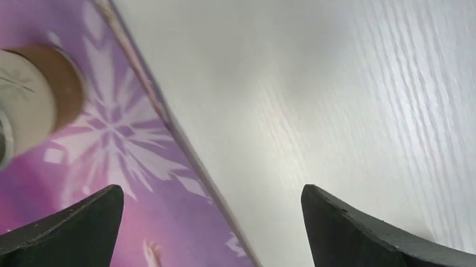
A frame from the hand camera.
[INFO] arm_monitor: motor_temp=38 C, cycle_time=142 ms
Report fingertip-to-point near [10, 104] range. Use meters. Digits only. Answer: 0.133
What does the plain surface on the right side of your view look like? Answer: It is a smooth, pale grey or off-white surface with a soft sheen.
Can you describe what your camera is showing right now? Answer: Two dark gripper fingers reach in from the bottom over a pale surface, beside a purple and pink area with a white, petal-like pattern and a blurry beige and brown round object.
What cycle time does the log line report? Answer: The log line reports a cycle time of 142 ms.
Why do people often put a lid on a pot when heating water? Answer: A lid traps heat and steam, so the water boils sooner.
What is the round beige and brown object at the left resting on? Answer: It appears to be resting on the purple and pink patterned area.
